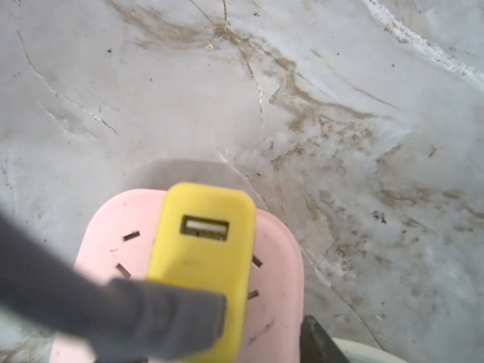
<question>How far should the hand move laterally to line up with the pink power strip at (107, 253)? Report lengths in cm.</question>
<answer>Best guess: 4.9cm left.</answer>
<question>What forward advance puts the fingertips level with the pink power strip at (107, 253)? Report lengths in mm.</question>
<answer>29mm along the approach axis.</answer>
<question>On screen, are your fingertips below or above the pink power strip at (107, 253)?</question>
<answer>In the image, the fingertips are below the pink power strip at (107, 253).</answer>
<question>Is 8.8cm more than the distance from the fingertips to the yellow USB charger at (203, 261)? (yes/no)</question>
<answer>Yes.</answer>
